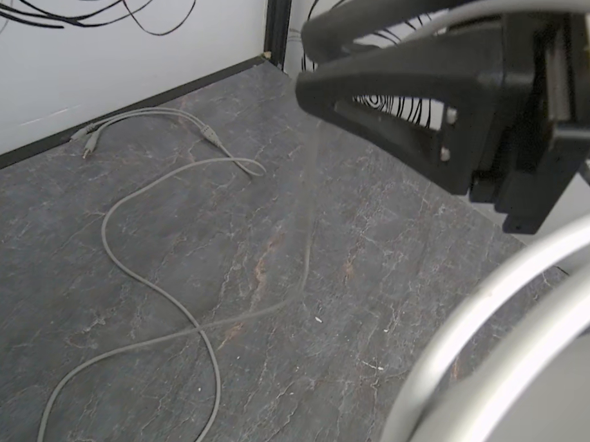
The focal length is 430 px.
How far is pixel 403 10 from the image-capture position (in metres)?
0.165

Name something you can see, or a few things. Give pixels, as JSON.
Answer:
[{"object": "white band", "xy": [531, 366]}]

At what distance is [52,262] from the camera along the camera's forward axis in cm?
50.7

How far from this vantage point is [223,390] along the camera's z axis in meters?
0.433

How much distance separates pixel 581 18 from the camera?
0.126 meters

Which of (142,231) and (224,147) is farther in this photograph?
(224,147)

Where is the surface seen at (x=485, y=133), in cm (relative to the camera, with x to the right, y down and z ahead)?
(6.7, -2.9, 14.5)

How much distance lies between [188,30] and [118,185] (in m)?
0.276

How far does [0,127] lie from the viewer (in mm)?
610

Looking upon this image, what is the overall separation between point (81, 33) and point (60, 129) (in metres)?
0.120

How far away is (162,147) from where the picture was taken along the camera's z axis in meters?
0.648

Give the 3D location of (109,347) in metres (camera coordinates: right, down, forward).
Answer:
(-0.173, 0.118, 0.451)

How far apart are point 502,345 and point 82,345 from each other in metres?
0.466

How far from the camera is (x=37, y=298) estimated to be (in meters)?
0.479

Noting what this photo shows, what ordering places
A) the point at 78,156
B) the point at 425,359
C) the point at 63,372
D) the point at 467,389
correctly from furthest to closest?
the point at 78,156 > the point at 63,372 > the point at 425,359 > the point at 467,389

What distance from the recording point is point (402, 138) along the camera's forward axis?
177mm

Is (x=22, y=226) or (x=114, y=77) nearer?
(x=22, y=226)

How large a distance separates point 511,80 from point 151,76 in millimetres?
677
